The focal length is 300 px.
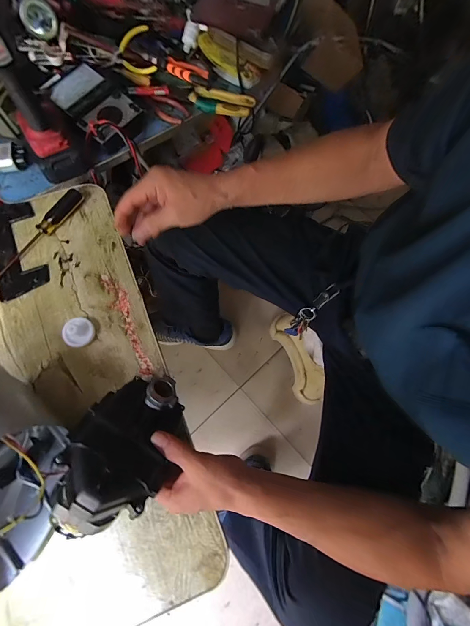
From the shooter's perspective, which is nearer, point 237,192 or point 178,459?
point 178,459

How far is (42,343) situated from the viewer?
46.5 centimetres

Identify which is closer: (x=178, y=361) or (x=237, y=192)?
(x=237, y=192)

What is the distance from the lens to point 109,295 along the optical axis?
0.489 m

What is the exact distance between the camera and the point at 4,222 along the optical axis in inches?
20.01

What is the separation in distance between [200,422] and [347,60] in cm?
123.1

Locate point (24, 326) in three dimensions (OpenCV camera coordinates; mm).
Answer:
(-333, 22, 468)

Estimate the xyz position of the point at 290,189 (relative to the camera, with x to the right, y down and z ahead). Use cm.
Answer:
(7.9, -17.6, 41.9)

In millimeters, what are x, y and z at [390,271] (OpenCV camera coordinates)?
(182, -48, 345)

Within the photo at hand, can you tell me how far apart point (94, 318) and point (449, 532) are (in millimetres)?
543

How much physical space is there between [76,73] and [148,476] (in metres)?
0.736

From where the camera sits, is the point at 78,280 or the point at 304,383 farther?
the point at 304,383

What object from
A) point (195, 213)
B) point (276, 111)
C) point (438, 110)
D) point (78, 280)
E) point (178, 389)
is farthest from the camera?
point (276, 111)

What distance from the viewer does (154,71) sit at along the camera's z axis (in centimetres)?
60.8

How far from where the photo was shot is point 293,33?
3.343 feet

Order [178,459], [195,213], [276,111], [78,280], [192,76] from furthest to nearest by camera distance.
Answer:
[276,111]
[192,76]
[78,280]
[195,213]
[178,459]

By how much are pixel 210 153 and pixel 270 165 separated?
0.644 meters

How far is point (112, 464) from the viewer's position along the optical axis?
29.5cm

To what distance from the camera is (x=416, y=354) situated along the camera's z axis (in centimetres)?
33.0

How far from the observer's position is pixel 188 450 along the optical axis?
0.342m

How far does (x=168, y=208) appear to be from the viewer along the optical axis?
14.78 inches

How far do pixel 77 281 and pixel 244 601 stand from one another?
91.0 cm

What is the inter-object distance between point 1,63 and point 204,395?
802 mm
